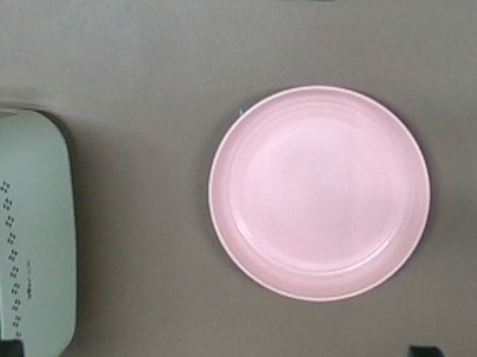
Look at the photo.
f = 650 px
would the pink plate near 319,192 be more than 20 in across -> no
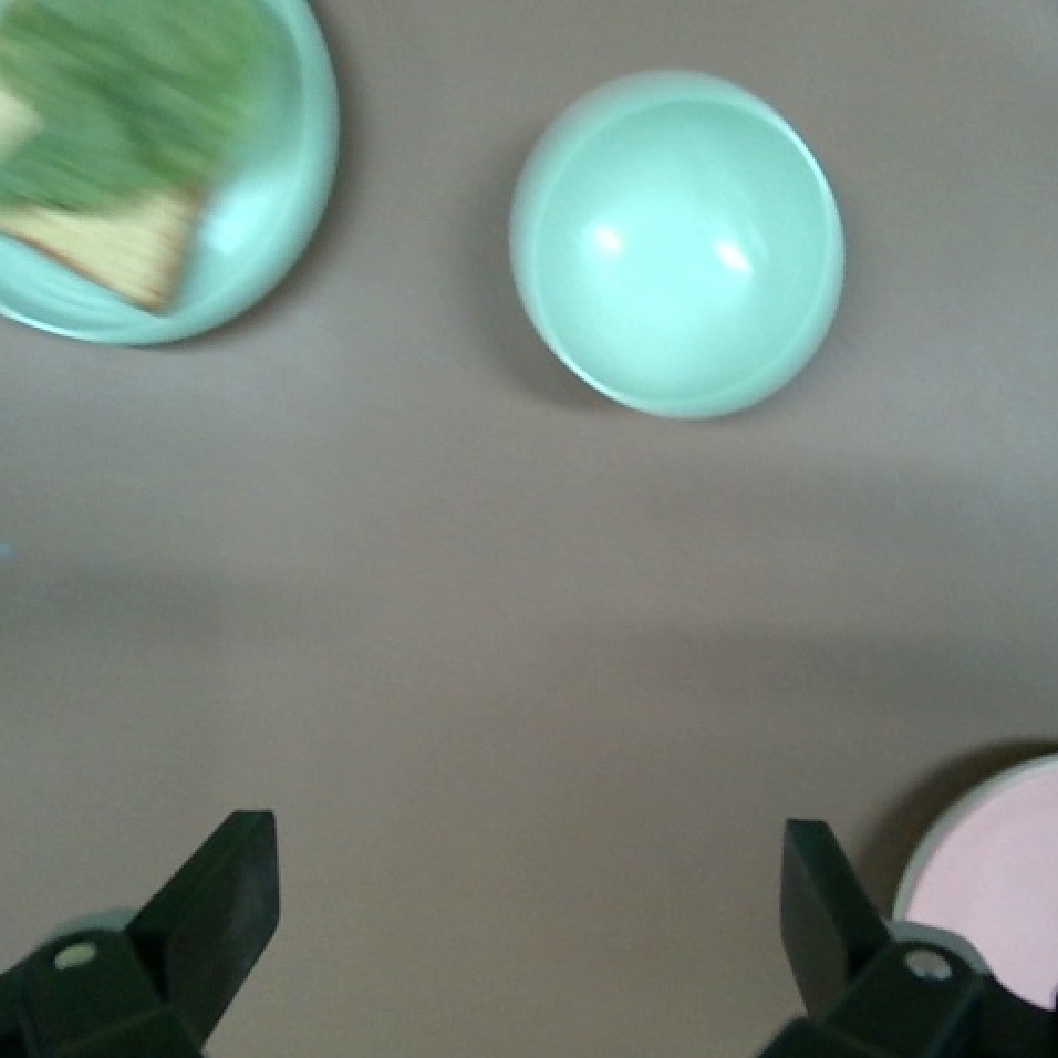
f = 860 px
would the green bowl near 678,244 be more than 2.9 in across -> yes
